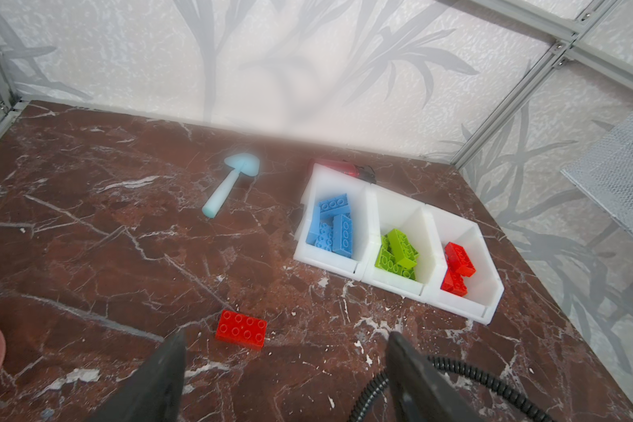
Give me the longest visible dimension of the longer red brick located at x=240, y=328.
6.4 cm
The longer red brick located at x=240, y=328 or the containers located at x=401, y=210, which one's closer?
the longer red brick
